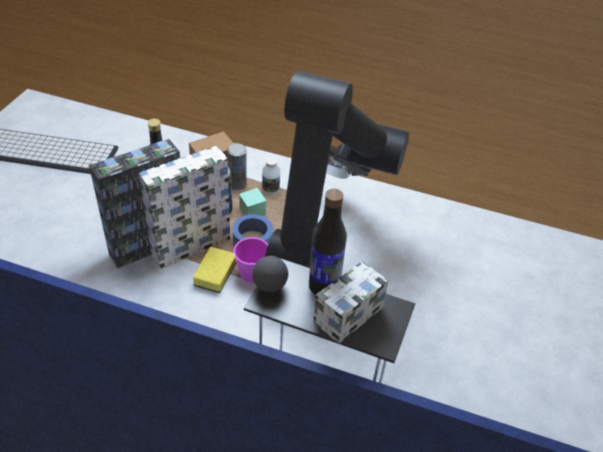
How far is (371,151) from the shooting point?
151.8 centimetres

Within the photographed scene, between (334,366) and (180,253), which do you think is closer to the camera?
(334,366)

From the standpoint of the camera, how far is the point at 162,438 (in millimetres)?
1580

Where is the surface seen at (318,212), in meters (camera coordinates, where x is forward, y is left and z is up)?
(1.500, -0.038, 0.029)

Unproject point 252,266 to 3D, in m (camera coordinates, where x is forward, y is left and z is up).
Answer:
(1.621, 0.117, -0.097)

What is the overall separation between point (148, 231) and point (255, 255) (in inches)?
10.68

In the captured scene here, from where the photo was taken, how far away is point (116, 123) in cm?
211.5

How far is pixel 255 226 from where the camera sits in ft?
5.889

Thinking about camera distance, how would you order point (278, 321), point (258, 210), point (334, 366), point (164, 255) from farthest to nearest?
point (258, 210), point (164, 255), point (334, 366), point (278, 321)

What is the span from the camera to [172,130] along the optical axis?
2104 mm

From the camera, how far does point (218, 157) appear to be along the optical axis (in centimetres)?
158.3

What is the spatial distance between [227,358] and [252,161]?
886mm

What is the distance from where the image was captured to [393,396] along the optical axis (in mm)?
1148

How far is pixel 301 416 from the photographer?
129.6 cm

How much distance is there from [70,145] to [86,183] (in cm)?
16.5

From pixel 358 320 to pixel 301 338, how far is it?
0.408m

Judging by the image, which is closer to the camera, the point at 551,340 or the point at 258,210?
the point at 551,340

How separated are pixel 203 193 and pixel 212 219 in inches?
3.88

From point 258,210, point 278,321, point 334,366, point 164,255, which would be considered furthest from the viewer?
point 258,210

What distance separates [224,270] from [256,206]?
23.4 centimetres

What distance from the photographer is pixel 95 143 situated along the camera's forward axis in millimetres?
2014

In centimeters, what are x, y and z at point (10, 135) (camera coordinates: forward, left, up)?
(202.0, 86.9, 26.9)
